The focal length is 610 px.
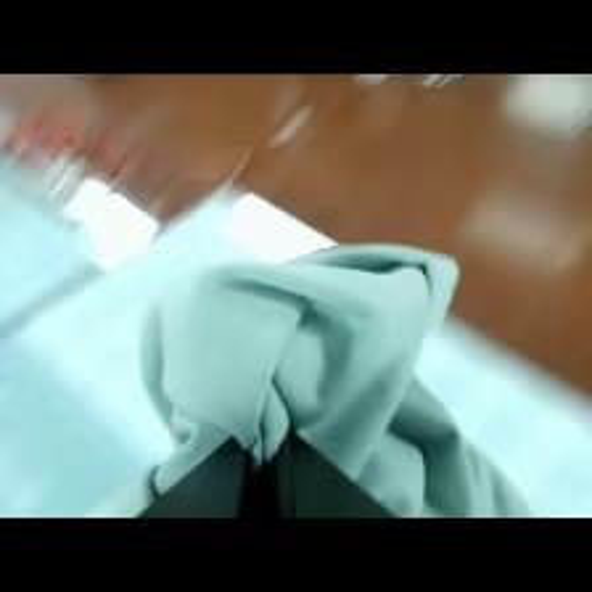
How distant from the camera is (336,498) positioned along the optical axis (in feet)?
0.461
